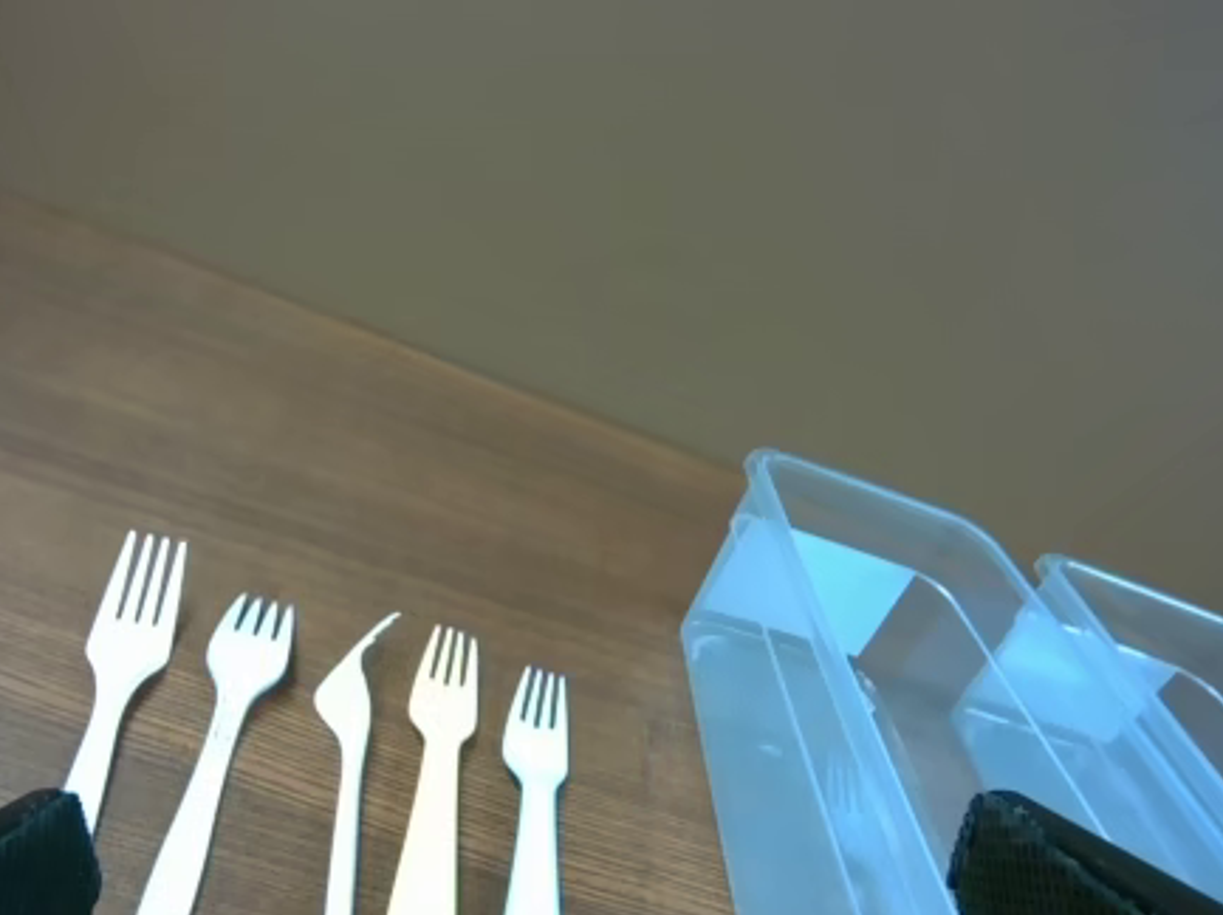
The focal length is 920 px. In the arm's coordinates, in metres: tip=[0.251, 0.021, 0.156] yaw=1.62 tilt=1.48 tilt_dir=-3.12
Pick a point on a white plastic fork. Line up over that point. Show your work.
White plastic fork: at (131, 631)
Where the gripper would land: below the picture
Error right in the picture ≈ -0.088 m
Error up in the picture ≈ 0.190 m
Picture right, in the arm's axes = (cos(yaw), sin(yaw)) = (cos(1.62), sin(1.62)) = (-0.049, 0.999)
Picture up, in the arm's axes = (-sin(yaw), cos(yaw)) = (-0.999, -0.049)
Move = error right × picture right + error up × picture up = -0.088 × (-0.049, 0.999) + 0.190 × (-0.999, -0.049) = (-0.185, -0.097) m
Goal = tip + move = (0.251, 0.021) + (-0.185, -0.097) = (0.066, -0.076) m
Length of the move = √((-0.185)² + (-0.097)²) = 0.209 m
Lined up before the move (within 0.02 m)? 0.209 ≥ 0.02, so no
